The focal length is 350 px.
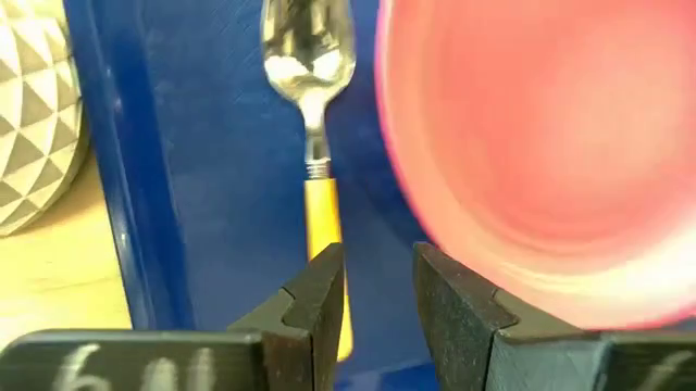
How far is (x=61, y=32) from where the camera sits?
14.0 centimetres

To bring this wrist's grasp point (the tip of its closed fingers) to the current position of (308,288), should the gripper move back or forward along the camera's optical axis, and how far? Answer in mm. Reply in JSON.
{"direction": "back", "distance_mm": 36}

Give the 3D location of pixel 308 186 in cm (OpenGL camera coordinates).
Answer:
(-2.1, 0.6, -17.3)

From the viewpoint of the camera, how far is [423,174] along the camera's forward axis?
15.9cm

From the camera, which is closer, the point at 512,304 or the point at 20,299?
the point at 512,304

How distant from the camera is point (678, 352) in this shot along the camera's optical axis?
1.41 inches

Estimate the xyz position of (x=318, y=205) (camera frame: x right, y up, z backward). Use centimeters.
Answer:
(-1.6, -0.3, -17.3)

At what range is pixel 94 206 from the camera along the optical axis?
170 mm

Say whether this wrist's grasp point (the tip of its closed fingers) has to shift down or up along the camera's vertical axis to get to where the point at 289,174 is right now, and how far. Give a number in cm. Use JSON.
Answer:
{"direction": "up", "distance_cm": 3.2}

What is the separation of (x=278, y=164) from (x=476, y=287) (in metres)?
0.127

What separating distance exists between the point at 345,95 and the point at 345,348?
132mm

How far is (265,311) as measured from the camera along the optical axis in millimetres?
64

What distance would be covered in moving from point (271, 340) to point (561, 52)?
21.4 cm

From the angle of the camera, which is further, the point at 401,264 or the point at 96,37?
the point at 401,264

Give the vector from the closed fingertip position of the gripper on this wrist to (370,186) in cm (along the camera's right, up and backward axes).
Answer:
(0.0, 2.6, -7.7)

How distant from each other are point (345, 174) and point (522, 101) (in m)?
0.102

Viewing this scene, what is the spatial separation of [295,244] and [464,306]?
12.6 cm

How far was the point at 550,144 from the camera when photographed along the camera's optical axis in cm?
19.1

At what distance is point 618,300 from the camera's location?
0.183 meters

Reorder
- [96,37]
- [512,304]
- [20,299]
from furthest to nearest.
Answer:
[20,299], [96,37], [512,304]

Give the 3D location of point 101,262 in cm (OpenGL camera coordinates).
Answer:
(-12.3, -3.1, -17.3)

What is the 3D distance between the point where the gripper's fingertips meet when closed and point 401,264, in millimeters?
88

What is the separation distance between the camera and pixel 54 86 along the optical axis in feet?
0.427

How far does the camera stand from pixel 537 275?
0.183 metres

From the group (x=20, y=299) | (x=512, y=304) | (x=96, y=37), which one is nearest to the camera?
(x=512, y=304)

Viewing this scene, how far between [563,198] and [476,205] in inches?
2.19

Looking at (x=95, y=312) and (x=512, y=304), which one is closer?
(x=512, y=304)
